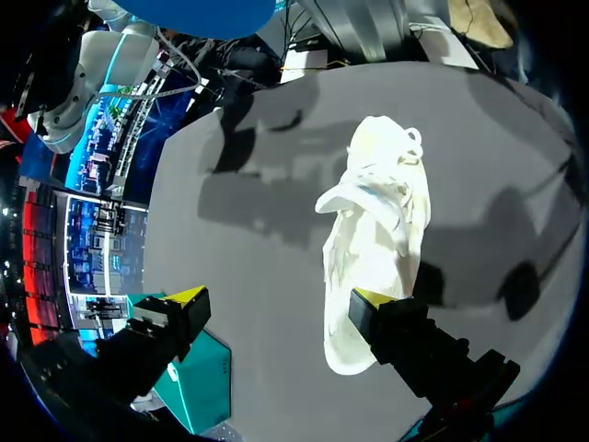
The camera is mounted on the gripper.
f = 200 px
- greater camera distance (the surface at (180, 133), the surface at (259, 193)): the surface at (180, 133)
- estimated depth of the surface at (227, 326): 35.2 cm
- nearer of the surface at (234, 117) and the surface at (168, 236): the surface at (234, 117)
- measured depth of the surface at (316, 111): 30.9 cm
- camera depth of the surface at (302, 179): 30.6 cm
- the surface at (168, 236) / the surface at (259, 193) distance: 38.7 cm
